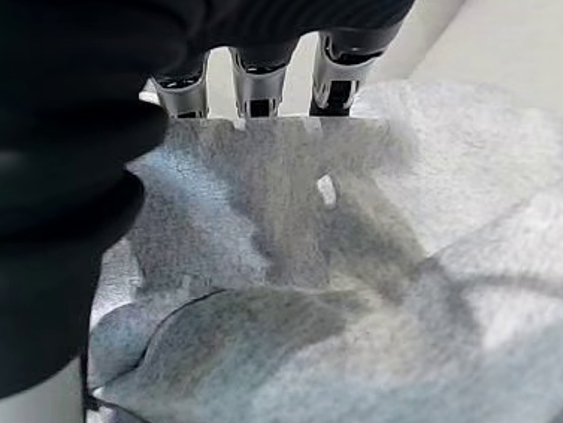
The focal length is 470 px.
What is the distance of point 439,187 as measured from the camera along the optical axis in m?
0.164

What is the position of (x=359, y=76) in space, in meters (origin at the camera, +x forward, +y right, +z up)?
(0.145, 0.023, 0.040)

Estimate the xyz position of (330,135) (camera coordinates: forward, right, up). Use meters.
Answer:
(0.161, 0.016, 0.026)

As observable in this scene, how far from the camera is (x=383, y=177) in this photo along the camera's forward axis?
0.166 meters

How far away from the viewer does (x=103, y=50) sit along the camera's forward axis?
2.09 inches

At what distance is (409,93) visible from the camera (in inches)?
6.79

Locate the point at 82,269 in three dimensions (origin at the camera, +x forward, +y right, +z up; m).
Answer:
(0.060, -0.026, -0.008)

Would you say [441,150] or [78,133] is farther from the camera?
[441,150]

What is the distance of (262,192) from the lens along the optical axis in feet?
0.491

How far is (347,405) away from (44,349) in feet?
0.243

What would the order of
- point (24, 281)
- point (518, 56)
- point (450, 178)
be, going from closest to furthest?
point (24, 281), point (450, 178), point (518, 56)

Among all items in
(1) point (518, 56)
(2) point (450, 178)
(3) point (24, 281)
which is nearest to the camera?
(3) point (24, 281)

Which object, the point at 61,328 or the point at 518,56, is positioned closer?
the point at 61,328

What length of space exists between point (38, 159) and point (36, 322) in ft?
0.070

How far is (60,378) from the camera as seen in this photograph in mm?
66

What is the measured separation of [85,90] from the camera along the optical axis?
5.4 centimetres

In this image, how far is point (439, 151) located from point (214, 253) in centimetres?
8.4

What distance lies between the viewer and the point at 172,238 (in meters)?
0.131

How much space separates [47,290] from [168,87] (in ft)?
0.280

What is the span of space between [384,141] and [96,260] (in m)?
0.125

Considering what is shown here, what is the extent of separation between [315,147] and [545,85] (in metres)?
0.255

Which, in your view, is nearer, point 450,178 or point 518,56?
point 450,178

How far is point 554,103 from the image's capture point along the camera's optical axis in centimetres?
32.8
